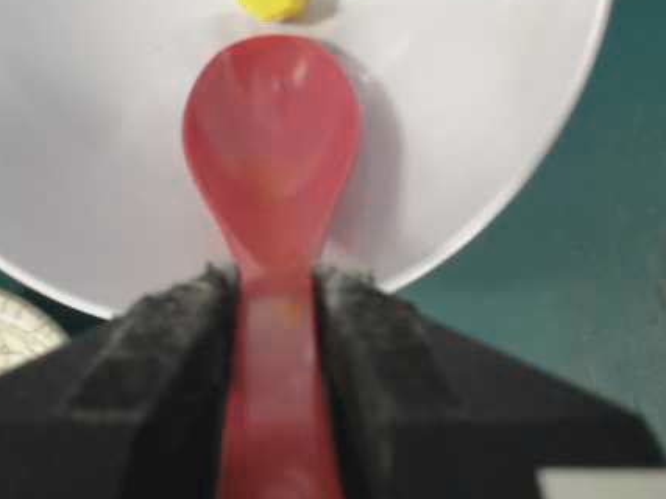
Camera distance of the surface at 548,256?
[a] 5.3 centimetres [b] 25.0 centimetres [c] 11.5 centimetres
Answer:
b
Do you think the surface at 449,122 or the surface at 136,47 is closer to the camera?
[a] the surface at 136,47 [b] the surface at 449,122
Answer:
b
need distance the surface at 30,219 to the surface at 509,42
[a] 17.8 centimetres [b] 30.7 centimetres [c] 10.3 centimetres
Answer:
c
